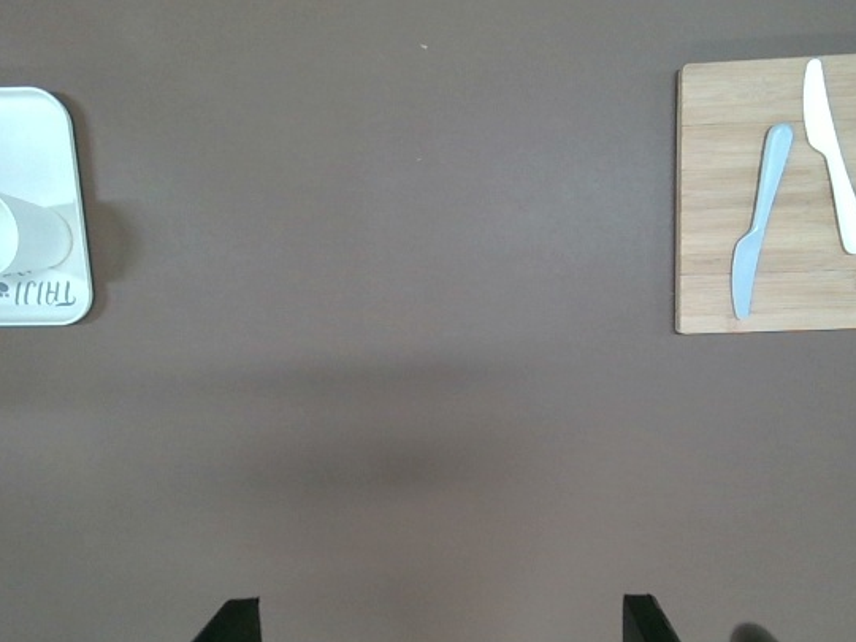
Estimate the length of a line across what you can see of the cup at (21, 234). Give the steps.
Real size ≈ 6.6 cm
Endpoints: (21, 200), (21, 271)
Size in the image = 271 - 200 = 71 px
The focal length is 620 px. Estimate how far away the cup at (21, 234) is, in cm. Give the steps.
Depth = focal length · real size / size in the image = 620 · 6.6 / 71 = 57.6 cm
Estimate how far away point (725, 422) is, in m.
0.603
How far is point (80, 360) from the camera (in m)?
0.620
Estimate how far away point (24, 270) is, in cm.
58.6
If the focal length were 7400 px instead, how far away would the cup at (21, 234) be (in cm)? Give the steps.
Depth = focal length · real size / size in the image = 7400 · 6.6 / 71 = 687.9 cm
